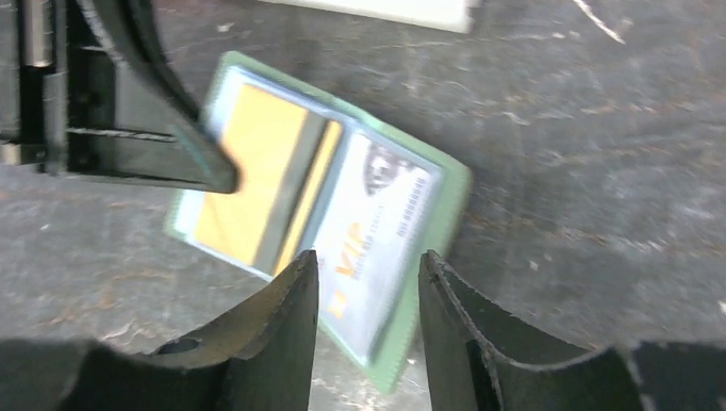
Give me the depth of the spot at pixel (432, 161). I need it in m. 0.188m
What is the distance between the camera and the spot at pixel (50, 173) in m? 0.220m
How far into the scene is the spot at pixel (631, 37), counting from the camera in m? 0.207m
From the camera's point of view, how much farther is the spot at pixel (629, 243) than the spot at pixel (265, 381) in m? 0.125m
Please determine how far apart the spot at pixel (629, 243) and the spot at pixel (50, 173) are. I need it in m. 0.265m
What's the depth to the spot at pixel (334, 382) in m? 0.243m
